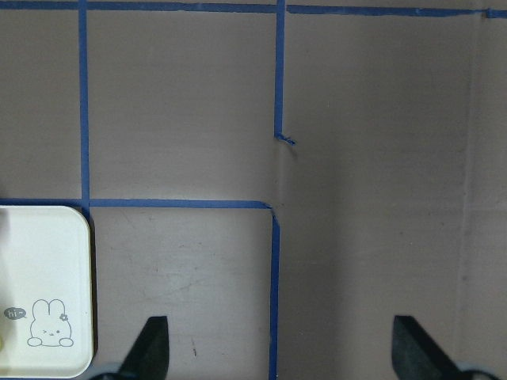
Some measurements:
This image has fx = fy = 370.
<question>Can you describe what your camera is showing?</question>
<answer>My camera looks down on a grey-brown surface marked with lines of blue tape, with part of a pale, rabbit-decorated tray at the left and my gripper's dark fingertips at the bottom.</answer>
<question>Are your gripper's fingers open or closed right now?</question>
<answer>Wide open</answer>
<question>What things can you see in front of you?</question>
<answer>I can see a pale tray with a cartoon rabbit on it, strips of blue tape on a grey-brown surface, and the dark tips of my gripper.</answer>
<question>The cream tray at <39, 261> — how far ahead of the fingertips along the approach axis? (in cm) Number only.</question>
<answer>29.9</answer>
<question>How far across, left or right, is the cream tray at <39, 261> from the jaws? (in cm) Number only. Positive means right.</question>
<answer>-28.7</answer>
